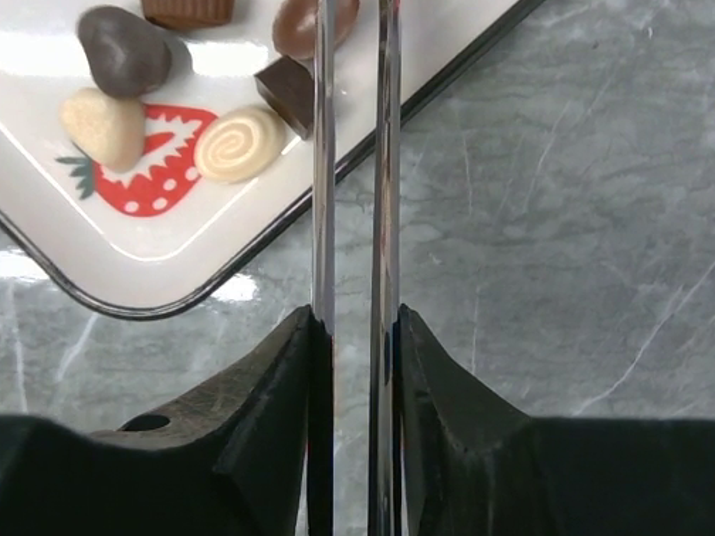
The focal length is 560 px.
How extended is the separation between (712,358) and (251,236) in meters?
0.215

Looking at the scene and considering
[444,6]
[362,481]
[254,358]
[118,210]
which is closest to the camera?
[254,358]

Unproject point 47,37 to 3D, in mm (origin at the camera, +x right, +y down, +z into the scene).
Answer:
(-125, -93, 225)

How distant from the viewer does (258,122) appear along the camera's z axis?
218 millimetres

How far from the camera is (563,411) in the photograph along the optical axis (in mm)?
258

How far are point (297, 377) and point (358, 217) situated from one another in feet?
0.441

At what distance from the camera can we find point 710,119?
0.229 metres

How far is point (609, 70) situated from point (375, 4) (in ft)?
0.330

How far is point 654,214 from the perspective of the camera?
23.8cm

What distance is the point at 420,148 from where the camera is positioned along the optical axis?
23.5 centimetres

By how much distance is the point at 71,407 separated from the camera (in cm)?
26.3

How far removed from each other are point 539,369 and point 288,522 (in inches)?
6.91

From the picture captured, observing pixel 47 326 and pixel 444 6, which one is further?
pixel 47 326

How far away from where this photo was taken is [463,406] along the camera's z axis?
0.084 metres

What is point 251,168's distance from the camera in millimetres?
225

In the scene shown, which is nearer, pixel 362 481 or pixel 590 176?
pixel 590 176

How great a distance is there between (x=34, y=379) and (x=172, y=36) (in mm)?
166

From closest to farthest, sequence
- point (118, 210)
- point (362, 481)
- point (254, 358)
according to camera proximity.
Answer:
point (254, 358) → point (118, 210) → point (362, 481)

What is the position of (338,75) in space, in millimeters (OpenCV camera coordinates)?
(-8, -78, 224)

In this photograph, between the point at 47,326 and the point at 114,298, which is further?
the point at 47,326

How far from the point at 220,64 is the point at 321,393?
151 millimetres

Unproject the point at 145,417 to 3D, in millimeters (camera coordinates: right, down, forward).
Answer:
(-30, 21, 80)

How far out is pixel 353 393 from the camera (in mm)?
258
